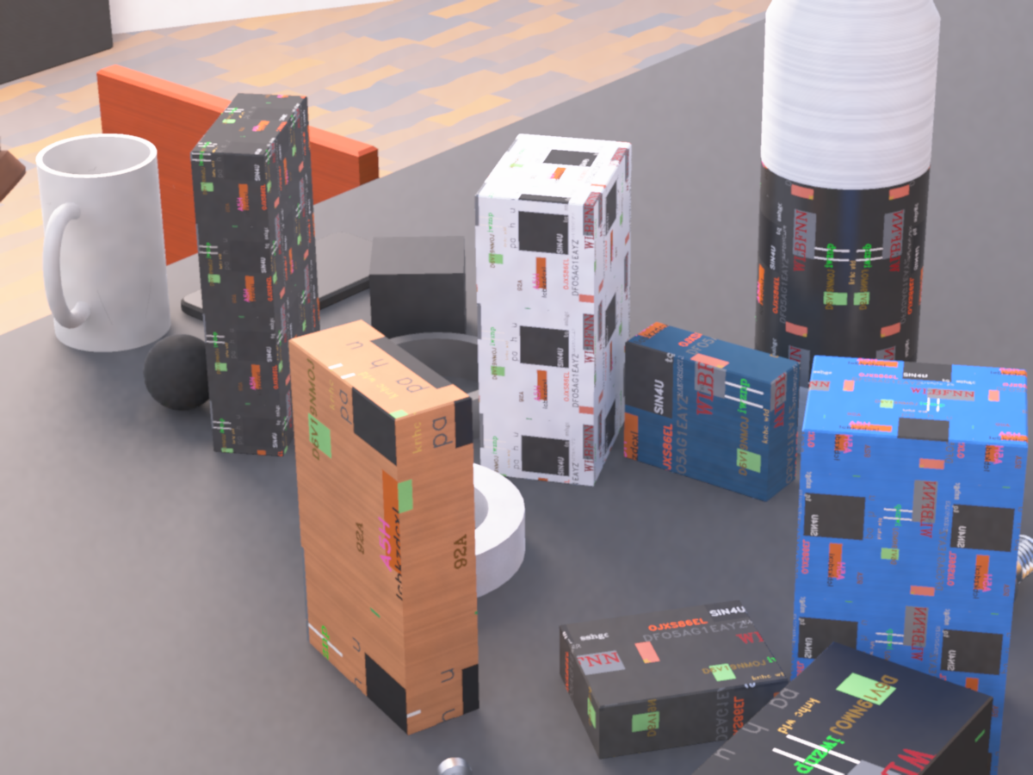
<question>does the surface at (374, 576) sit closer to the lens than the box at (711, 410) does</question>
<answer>yes</answer>
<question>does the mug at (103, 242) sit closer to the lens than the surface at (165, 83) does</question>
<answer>yes</answer>
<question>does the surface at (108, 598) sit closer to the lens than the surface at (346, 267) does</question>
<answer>yes</answer>
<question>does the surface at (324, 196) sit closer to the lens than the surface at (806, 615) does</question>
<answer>no</answer>
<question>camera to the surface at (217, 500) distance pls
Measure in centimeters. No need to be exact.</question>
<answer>125 centimeters</answer>
